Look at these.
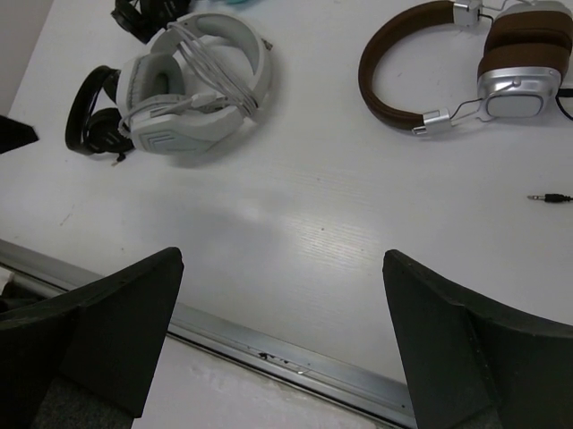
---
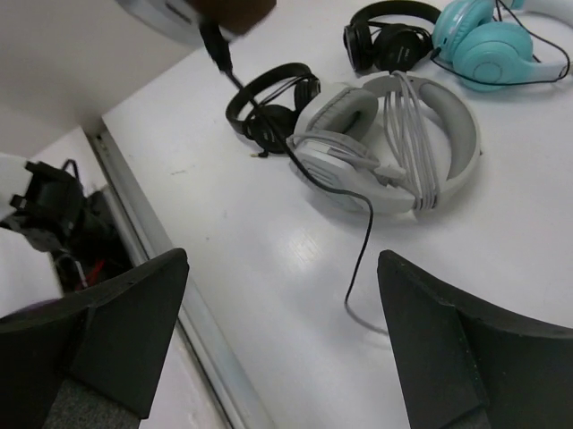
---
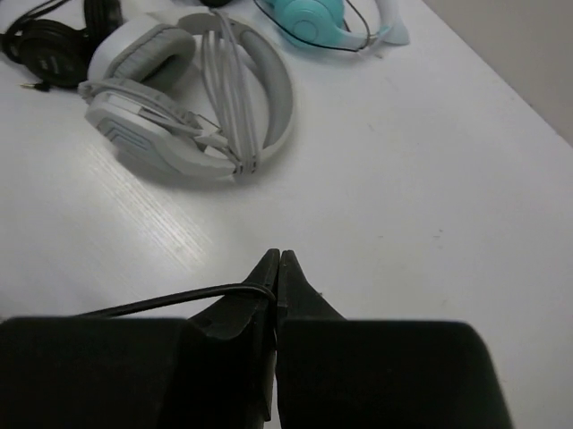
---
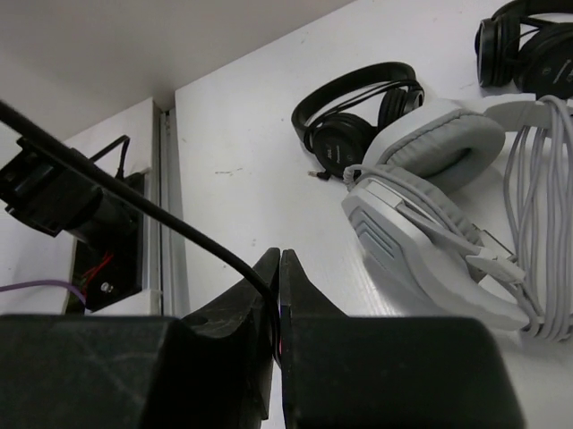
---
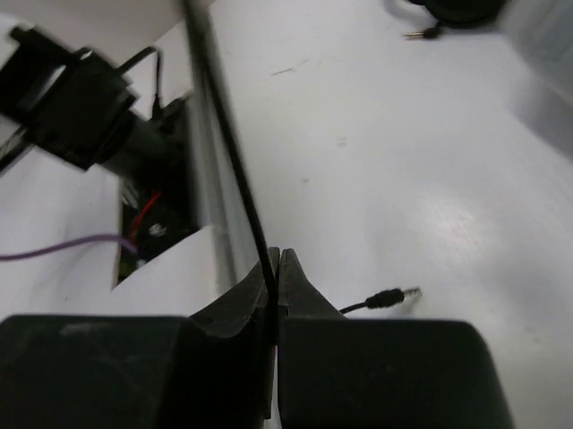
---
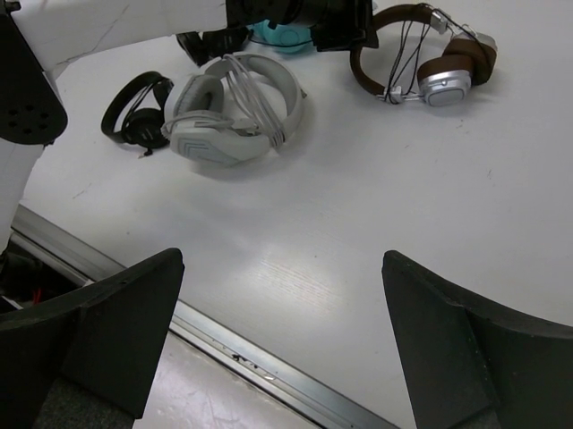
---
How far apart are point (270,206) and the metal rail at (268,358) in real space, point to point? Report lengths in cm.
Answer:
20.8 centimetres
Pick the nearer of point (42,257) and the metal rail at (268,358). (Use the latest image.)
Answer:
the metal rail at (268,358)
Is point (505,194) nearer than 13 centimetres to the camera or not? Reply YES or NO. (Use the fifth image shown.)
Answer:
NO
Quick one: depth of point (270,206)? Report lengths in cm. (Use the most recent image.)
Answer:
52.3 centimetres
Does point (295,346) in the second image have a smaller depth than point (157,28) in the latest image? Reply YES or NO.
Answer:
NO
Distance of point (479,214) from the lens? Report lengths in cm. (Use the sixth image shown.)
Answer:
45.5 centimetres
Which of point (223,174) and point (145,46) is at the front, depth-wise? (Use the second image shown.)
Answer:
point (223,174)
